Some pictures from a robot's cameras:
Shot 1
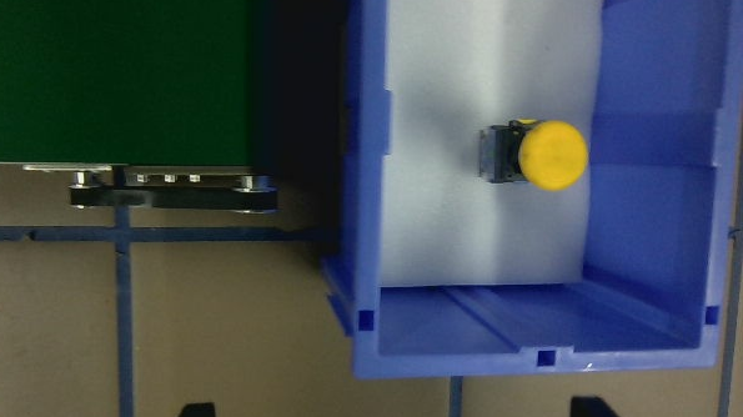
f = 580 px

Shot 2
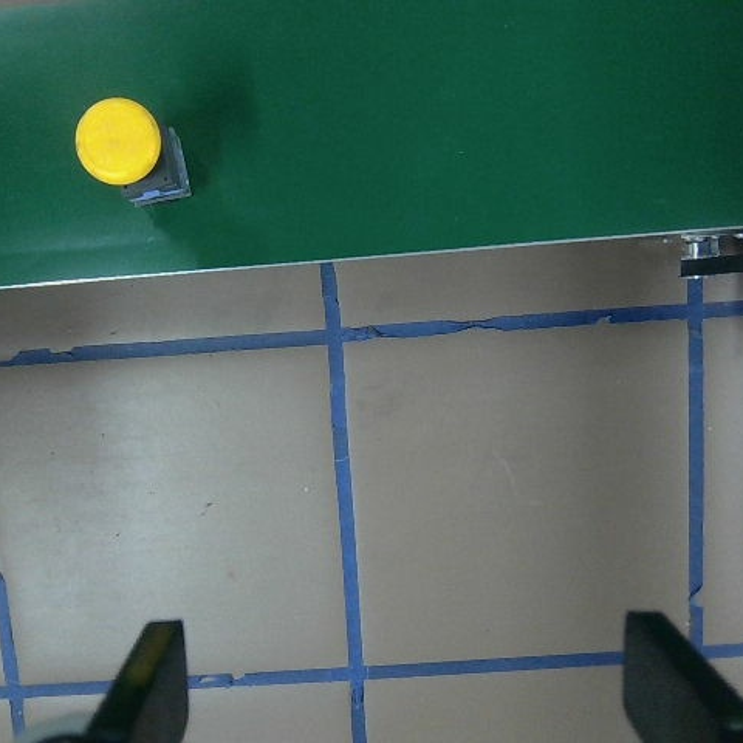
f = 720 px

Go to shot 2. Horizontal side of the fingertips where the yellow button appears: left
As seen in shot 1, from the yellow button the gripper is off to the left.
